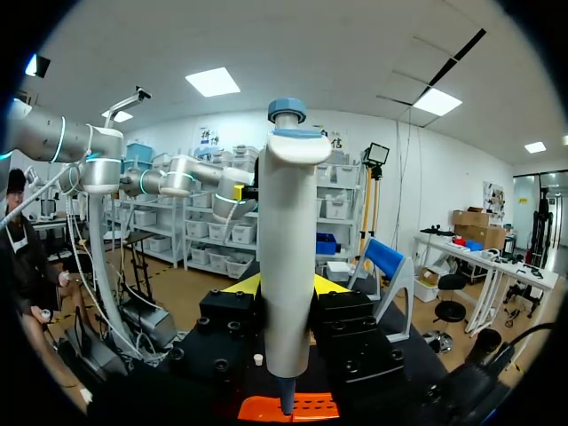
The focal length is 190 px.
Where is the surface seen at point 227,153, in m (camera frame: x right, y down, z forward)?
(-0.800, -0.712, 2.338)

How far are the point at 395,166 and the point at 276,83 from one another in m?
2.150

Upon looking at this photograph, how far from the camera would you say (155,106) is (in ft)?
7.673

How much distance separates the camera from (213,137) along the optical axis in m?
2.877

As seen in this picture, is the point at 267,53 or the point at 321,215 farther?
the point at 321,215

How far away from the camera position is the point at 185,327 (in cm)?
122.1

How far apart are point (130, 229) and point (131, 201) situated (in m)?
0.528

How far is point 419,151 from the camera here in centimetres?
251.9

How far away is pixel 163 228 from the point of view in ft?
8.878

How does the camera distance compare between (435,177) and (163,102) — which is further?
(435,177)

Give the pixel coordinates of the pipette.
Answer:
(286,240)

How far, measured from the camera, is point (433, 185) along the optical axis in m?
2.499

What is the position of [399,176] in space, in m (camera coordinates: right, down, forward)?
(1.779, -0.496, 2.565)

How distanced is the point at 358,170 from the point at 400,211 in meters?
1.126

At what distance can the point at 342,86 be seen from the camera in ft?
6.449

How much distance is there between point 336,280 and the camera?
2.865 ft

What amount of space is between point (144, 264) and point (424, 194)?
12.863 ft

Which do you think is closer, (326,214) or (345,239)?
(326,214)
